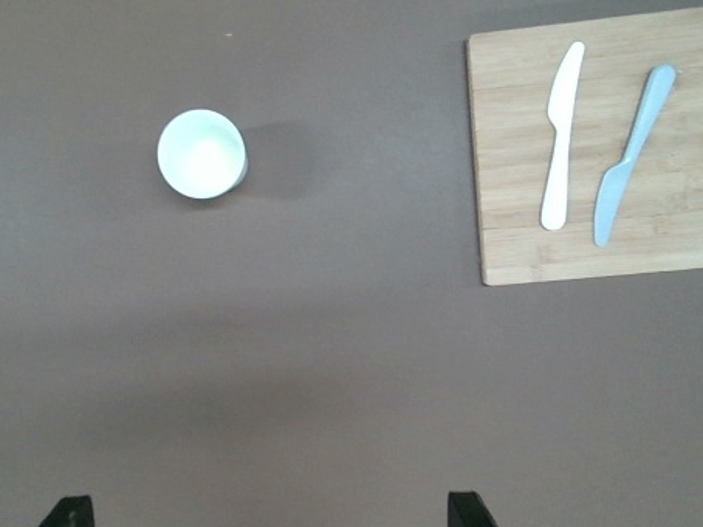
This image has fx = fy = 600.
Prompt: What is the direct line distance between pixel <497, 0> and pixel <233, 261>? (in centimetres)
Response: Approximately 35.8 cm.

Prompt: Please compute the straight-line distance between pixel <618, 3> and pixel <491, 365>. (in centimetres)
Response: Approximately 36.3 cm.

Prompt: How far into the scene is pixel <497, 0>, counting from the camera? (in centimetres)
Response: Approximately 58.6 cm.

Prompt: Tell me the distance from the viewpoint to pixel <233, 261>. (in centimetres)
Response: Approximately 60.6 cm.

